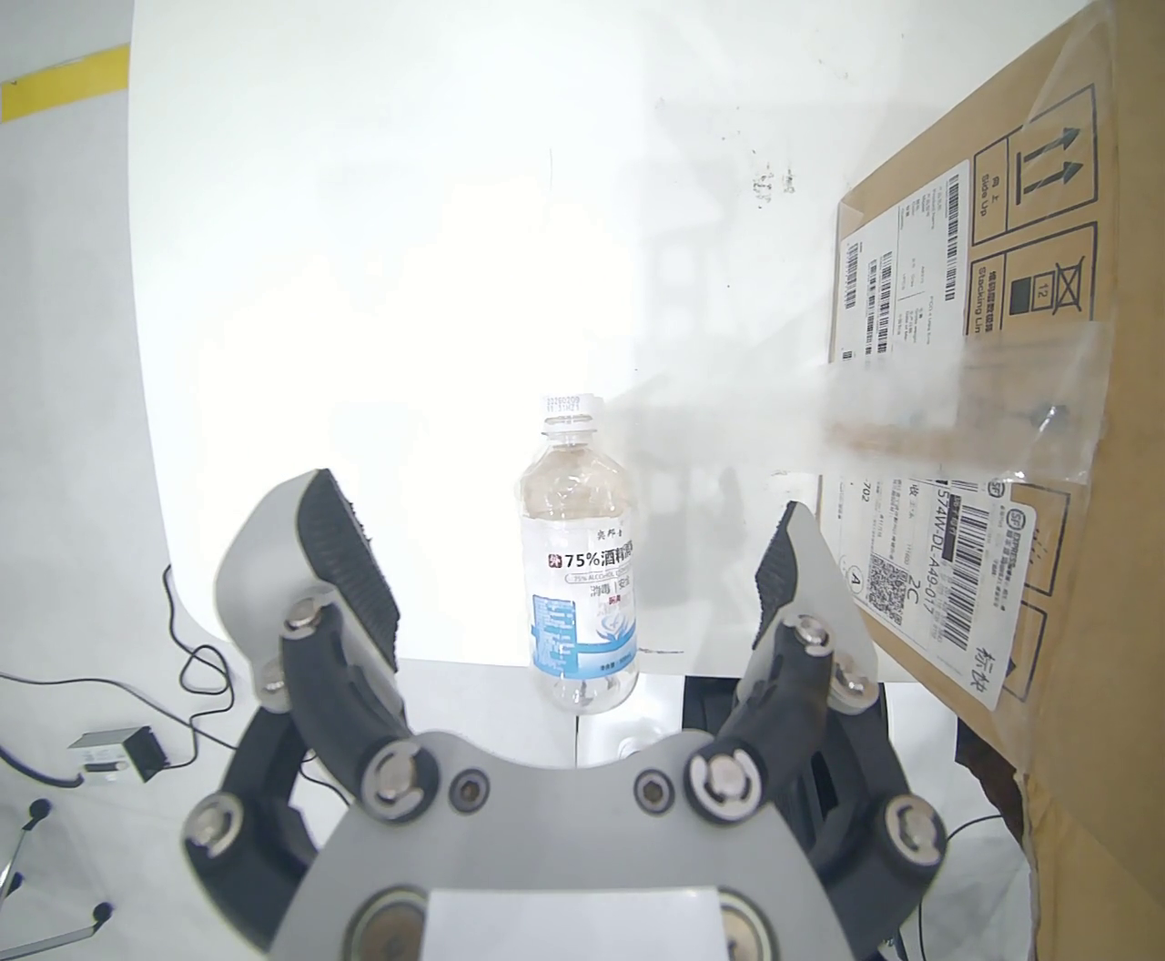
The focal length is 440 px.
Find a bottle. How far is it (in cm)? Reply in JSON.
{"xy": [576, 495], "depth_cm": 21.7}
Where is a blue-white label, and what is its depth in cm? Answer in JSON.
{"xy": [580, 601], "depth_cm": 21.8}
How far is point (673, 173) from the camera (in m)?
0.243
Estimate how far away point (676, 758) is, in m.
0.061
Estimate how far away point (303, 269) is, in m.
0.262
